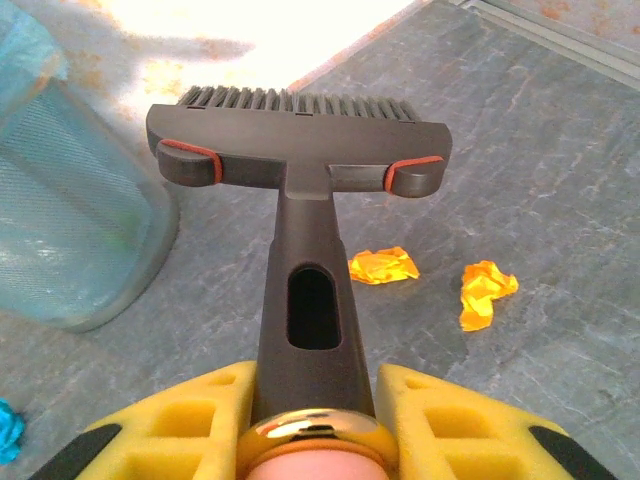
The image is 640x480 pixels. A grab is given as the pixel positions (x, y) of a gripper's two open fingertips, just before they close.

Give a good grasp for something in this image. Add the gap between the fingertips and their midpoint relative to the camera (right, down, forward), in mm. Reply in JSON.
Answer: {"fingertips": [[446, 301], [535, 282]], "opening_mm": 58, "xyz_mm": [110, 37, 260]}

